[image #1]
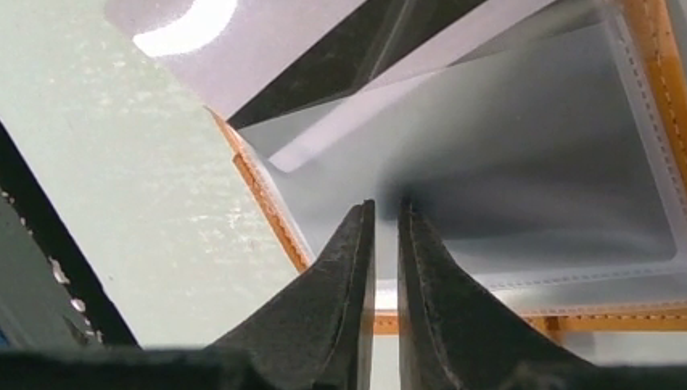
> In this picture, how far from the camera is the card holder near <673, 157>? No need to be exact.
116 mm
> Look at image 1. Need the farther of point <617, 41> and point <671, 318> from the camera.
point <671, 318>
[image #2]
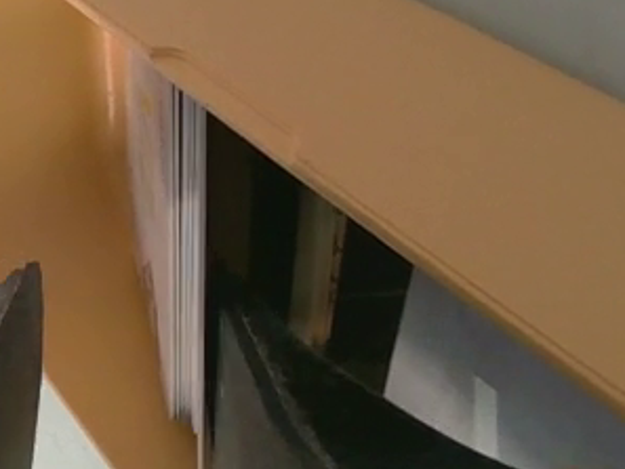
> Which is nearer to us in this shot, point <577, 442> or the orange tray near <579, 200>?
the orange tray near <579, 200>
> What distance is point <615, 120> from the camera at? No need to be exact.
106 mm
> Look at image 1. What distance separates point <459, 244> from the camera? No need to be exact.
149 mm
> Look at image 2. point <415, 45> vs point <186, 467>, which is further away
point <186, 467>
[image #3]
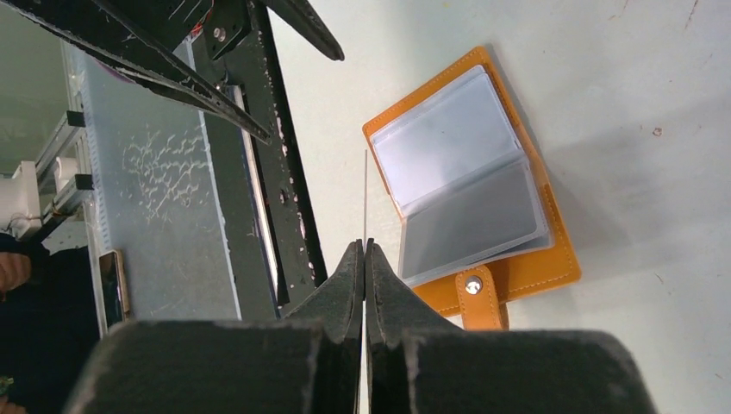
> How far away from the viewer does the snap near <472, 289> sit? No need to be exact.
199 mm
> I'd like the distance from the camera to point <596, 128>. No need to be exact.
201 mm
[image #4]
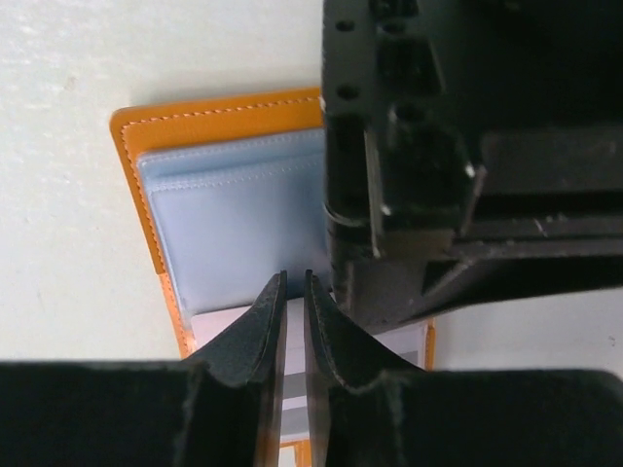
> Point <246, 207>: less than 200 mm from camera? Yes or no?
yes
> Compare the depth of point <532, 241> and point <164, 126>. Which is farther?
point <164, 126>
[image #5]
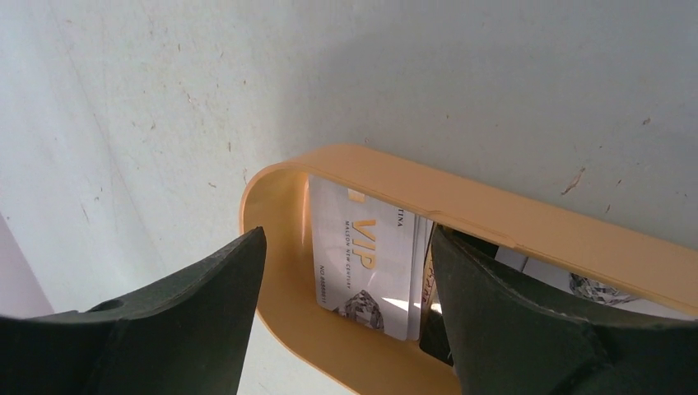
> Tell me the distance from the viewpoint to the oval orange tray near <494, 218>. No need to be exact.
108 mm
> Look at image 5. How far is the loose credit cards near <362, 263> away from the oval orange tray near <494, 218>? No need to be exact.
75 mm
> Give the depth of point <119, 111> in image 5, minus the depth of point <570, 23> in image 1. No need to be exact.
153 mm
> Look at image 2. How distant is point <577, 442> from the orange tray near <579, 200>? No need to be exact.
50 mm
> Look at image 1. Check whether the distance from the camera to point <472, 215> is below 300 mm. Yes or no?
yes
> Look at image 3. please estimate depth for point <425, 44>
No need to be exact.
262 mm
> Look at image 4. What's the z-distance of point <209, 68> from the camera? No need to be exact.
119 mm
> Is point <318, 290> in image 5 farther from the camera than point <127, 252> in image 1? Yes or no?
no
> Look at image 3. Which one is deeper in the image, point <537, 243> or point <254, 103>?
point <254, 103>
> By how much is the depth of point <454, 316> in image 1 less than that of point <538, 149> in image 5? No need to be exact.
38 mm
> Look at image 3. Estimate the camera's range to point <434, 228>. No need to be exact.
234 mm
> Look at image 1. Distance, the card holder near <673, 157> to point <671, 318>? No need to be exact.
40 mm
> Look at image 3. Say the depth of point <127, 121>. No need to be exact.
565 mm
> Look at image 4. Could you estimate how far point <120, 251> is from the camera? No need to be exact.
143 mm
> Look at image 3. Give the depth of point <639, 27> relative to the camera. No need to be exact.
188 mm
